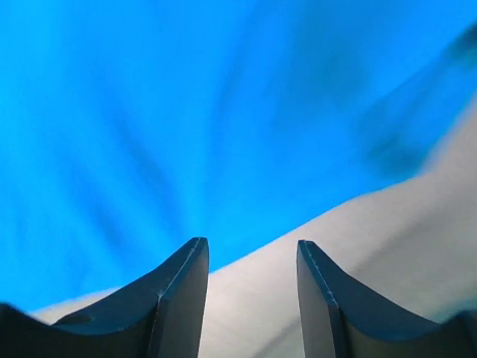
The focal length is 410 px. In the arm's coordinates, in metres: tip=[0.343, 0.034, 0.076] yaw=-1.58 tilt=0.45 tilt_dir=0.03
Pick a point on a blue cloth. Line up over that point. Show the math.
Blue cloth: pixel (130, 102)
Going straight down, the gripper lands at: (255, 179)
Error right in the image: about -0.060 m
Error up in the image: about 0.038 m
Image right, in the arm's axes = (cos(yaw), sin(yaw)) = (cos(-1.58), sin(-1.58)) = (-0.009, -1.000)
Image up, in the arm's axes = (-sin(yaw), cos(yaw)) = (1.000, -0.009)
Move = error right * image right + error up * image up = -0.060 * (-0.009, -1.000) + 0.038 * (1.000, -0.009) = (0.039, 0.060) m
New position = tip + move = (0.343, 0.034) + (0.039, 0.060) = (0.382, 0.094) m
Length of the move = sqrt(0.039^2 + 0.060^2) = 0.072 m
Lined up to begin with (within 0.02 m)? 0.072 >= 0.02, so no
